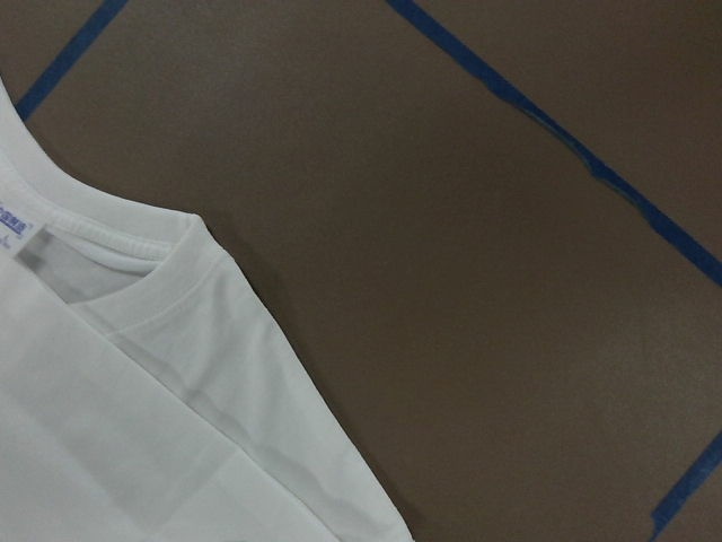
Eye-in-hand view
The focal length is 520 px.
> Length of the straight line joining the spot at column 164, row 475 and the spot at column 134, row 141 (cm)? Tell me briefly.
It's about 17.7 cm.
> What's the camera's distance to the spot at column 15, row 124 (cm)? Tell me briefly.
Around 27.3 cm.
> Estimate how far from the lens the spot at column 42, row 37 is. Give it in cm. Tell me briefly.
The spot at column 42, row 37 sits about 28.1 cm away.
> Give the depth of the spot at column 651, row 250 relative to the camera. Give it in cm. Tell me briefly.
I'd estimate 27.3 cm.
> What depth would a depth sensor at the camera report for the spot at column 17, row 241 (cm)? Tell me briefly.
Maybe 27.3 cm.
